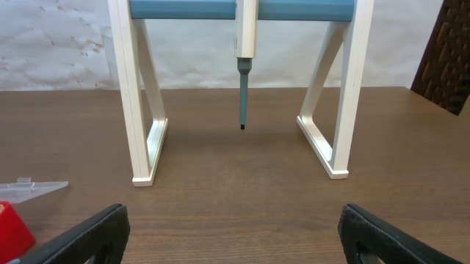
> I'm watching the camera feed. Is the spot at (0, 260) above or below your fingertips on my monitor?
below
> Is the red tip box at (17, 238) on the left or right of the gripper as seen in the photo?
left
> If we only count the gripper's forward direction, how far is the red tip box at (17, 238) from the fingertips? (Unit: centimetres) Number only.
8
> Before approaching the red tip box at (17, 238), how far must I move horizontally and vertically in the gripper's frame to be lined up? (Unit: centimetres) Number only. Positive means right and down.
[-22, 13]
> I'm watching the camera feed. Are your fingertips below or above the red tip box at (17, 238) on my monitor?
above
